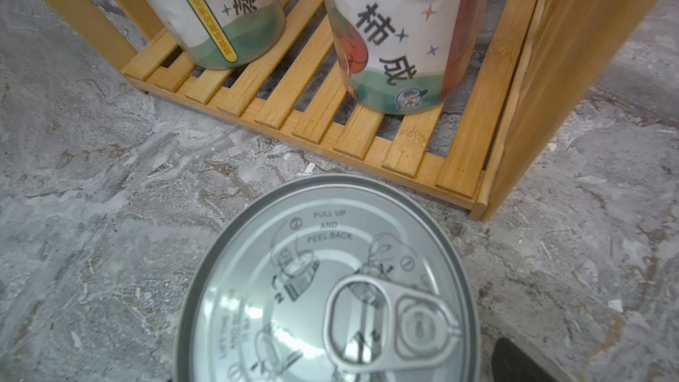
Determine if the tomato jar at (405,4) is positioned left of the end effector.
No
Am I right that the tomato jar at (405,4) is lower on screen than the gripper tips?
No
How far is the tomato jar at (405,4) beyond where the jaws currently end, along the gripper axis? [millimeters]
About 71 mm
